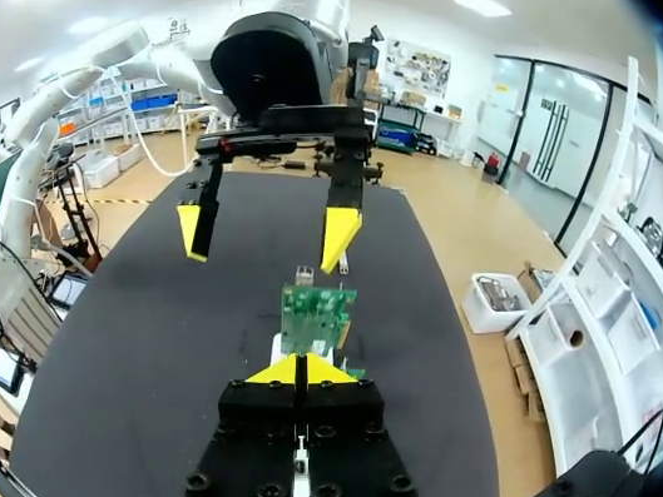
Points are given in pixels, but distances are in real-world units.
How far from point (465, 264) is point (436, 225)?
477 millimetres

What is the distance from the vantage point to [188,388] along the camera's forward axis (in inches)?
10.02

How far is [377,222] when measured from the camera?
609 millimetres

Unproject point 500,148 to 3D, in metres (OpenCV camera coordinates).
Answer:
(2.875, -1.707, 3.580)

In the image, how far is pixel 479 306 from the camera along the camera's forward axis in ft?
4.208

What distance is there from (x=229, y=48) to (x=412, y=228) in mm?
563

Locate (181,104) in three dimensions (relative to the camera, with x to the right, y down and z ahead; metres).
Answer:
(-2.229, -2.247, 3.129)

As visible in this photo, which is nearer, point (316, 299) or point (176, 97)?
point (316, 299)

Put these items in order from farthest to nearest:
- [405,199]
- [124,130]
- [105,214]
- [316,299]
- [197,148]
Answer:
1. [124,130]
2. [105,214]
3. [405,199]
4. [316,299]
5. [197,148]

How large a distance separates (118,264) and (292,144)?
17.09 inches

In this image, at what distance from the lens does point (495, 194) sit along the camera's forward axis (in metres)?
3.092

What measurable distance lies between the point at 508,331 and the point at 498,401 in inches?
19.87

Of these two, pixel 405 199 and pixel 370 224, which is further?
pixel 405 199

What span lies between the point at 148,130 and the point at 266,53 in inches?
195.03

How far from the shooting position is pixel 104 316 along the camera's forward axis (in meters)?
0.294

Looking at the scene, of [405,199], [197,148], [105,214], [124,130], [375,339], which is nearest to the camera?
[197,148]

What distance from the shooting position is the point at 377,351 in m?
0.346

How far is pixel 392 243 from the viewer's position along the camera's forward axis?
1.815 feet

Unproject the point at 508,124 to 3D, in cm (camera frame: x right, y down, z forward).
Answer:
(292.7, -205.0, 328.4)

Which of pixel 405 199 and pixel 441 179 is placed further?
pixel 441 179

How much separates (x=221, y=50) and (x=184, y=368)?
1.109ft

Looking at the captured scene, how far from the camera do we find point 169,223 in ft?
1.642

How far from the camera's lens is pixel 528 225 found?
2.569 m
